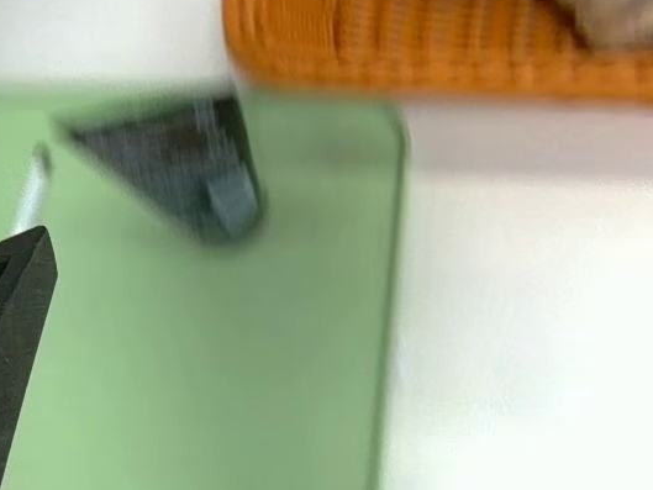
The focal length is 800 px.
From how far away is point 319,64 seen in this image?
1.161ft

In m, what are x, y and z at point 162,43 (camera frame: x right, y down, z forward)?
(-0.098, -0.119, 0.479)

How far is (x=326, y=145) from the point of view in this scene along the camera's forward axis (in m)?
0.44

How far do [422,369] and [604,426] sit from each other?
0.09 m

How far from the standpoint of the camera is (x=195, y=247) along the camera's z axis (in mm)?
436

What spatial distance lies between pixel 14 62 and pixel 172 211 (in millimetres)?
188

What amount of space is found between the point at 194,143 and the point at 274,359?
0.432 ft

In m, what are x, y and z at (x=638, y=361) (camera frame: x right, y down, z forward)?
(0.148, 0.055, 0.384)

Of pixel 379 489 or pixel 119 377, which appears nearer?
pixel 379 489

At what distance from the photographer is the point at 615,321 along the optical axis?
39.1 cm

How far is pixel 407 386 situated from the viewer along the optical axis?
0.40 metres

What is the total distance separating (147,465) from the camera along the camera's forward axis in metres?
0.41

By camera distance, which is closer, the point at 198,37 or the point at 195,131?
the point at 195,131

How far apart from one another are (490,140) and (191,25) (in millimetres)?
189

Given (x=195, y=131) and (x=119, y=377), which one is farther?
(x=119, y=377)

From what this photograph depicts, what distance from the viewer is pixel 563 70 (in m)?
0.34

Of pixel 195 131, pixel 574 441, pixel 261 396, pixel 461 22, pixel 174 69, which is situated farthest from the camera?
pixel 174 69

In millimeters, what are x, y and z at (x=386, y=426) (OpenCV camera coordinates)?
(30, 90, 394)

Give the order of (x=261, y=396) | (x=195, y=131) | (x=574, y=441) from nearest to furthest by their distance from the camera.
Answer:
1. (x=195, y=131)
2. (x=574, y=441)
3. (x=261, y=396)

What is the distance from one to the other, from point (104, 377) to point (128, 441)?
3.8cm

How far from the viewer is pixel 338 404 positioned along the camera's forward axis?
400mm

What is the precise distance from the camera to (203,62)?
0.47m

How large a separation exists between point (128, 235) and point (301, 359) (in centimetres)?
12.2
